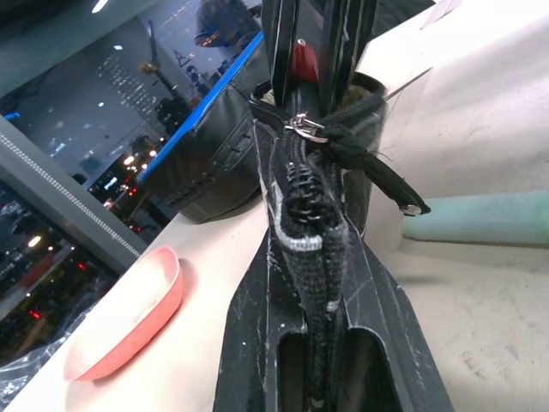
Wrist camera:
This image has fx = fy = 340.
Query: Which is farther from the spot the photo was taken from, the grid pouch at (x=314, y=215) or point (x=228, y=246)?
Result: point (x=228, y=246)
Query: So how far away from us is point (x=312, y=100) in this picture in millimeters? Digits only.
Result: 95
Query: Find the distance between point (x=228, y=246) and point (x=312, y=100). Measure in millimeters. Digits only.
Result: 293
Query: depth check: point (x=42, y=183) vs point (x=250, y=214), which is farther
Result: point (x=42, y=183)
Query: Quick one: depth of point (x=456, y=384) in millimeters? Digits only.
Result: 126
Query: Is point (x=329, y=17) less than 60 mm out from the lens?
Result: no
Query: Find the depth of point (x=339, y=216). Measure in millimeters. Digits only.
Result: 62
